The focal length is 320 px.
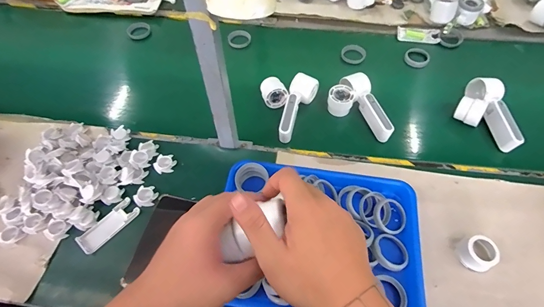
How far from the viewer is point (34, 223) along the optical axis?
58.3 centimetres

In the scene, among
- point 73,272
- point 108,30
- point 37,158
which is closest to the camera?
point 73,272

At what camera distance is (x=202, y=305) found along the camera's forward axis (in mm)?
283

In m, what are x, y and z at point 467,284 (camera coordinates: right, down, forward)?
(0.313, 0.210, 0.512)

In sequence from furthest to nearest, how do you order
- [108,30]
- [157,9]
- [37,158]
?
[108,30]
[157,9]
[37,158]

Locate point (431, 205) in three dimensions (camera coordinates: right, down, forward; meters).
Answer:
(0.298, 0.096, 0.594)

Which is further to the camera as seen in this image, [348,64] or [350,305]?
[348,64]

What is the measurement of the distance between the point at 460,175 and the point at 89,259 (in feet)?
2.314

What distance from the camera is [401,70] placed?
32.53 inches

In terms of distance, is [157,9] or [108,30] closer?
[157,9]

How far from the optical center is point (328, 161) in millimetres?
649

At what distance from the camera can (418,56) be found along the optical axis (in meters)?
0.836

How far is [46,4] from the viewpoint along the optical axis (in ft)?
3.373

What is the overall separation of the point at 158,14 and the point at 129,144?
0.503 metres

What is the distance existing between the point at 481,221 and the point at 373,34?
55.4 centimetres

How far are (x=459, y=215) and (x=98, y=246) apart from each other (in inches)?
25.43

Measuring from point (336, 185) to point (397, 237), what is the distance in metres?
0.135

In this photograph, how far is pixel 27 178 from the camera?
23.09 inches

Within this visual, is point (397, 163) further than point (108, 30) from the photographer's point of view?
No

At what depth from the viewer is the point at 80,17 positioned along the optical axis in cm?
103.4

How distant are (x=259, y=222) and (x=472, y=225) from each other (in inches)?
18.60

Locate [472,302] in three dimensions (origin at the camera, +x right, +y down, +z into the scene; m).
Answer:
(0.310, 0.231, 0.494)

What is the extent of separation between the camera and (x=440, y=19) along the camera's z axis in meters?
0.879
